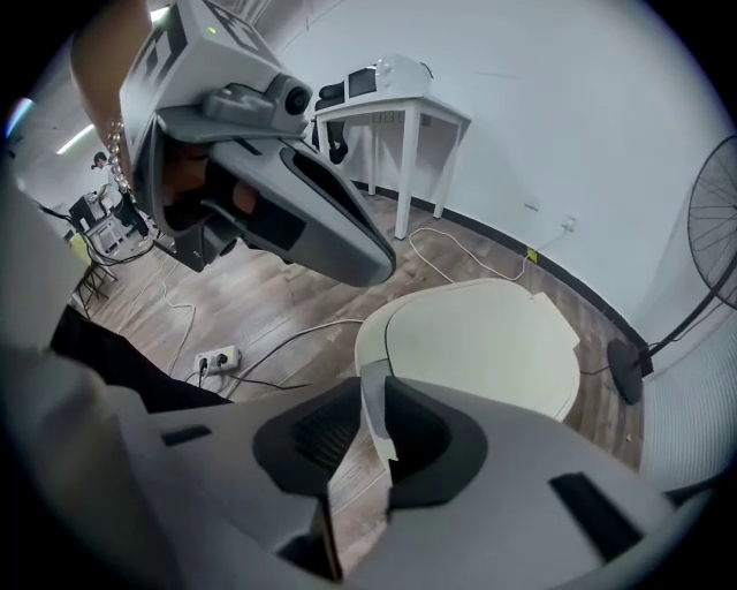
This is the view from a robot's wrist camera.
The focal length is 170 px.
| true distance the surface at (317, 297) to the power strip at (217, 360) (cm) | 46.9 |
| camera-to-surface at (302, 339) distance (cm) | 62.1 |
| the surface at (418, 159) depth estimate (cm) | 119.6 |
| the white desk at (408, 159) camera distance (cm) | 74.2 |
